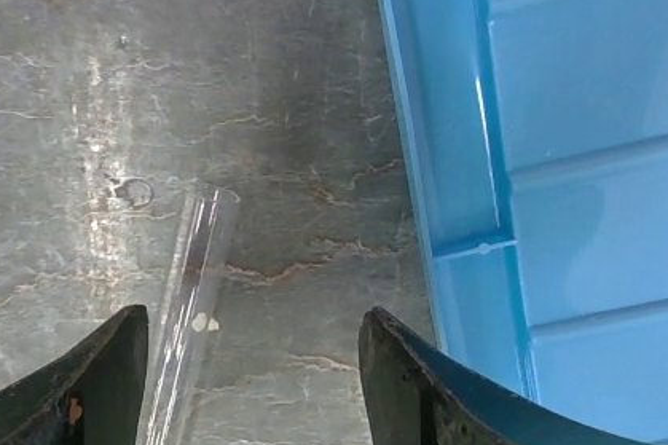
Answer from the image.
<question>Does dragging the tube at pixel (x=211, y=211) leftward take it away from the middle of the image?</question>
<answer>Yes</answer>
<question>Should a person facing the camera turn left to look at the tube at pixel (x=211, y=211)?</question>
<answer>No</answer>
